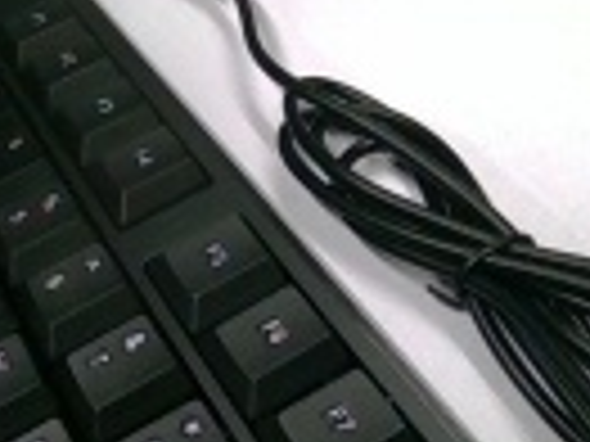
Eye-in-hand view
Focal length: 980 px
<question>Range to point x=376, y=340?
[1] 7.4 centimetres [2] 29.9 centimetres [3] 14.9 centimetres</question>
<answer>3</answer>
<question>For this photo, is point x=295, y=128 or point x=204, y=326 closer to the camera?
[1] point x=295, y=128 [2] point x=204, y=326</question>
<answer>2</answer>
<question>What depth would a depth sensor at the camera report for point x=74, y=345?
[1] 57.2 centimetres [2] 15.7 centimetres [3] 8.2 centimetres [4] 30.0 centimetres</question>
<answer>2</answer>
